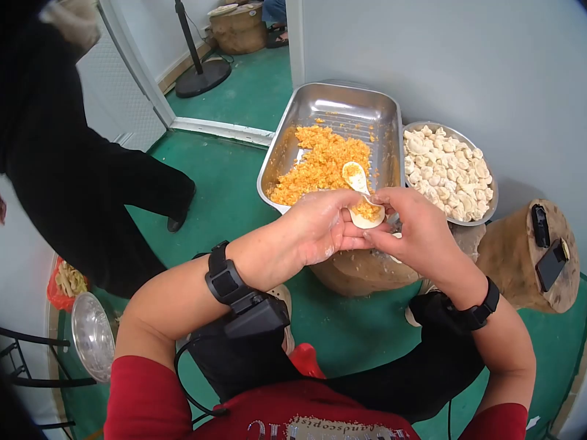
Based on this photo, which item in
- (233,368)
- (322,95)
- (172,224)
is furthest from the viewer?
(172,224)

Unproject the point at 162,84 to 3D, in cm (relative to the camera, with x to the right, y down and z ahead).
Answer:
(-96.4, -95.9, 119.5)

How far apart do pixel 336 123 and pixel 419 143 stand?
0.20m

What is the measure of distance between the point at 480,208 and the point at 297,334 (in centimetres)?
65.1

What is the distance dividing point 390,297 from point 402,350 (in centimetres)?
20.9

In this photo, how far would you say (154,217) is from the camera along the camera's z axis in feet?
2.73

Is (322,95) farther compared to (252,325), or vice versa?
(322,95)

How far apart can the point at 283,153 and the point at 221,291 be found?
0.31 metres

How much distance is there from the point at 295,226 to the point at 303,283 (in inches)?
21.72

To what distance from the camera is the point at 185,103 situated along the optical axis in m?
1.20

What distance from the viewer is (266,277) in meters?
0.21

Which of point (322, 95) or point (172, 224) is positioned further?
point (172, 224)

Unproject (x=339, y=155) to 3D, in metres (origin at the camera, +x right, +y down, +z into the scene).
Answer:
(0.086, -0.124, 0.415)

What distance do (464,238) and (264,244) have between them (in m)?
0.41

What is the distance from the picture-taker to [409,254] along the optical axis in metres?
0.22

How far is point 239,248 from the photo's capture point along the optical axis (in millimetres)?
212

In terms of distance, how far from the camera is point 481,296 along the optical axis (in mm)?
170

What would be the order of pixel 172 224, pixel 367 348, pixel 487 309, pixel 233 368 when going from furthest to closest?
pixel 172 224 > pixel 367 348 > pixel 233 368 > pixel 487 309

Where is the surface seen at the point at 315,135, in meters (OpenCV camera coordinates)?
(0.044, -0.180, 0.454)

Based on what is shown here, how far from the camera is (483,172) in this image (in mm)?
366

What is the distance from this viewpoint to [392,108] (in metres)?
0.47

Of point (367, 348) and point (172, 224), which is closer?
point (367, 348)

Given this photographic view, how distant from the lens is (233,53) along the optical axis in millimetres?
1441
